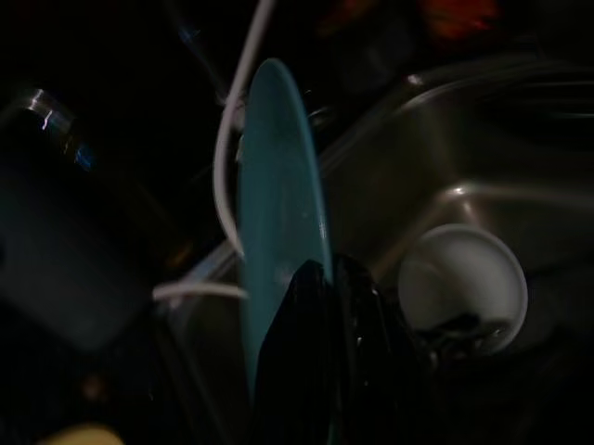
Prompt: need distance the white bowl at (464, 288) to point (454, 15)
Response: 379 millimeters

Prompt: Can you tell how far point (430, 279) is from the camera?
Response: 477 millimeters

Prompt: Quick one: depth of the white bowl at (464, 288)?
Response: 457 millimeters

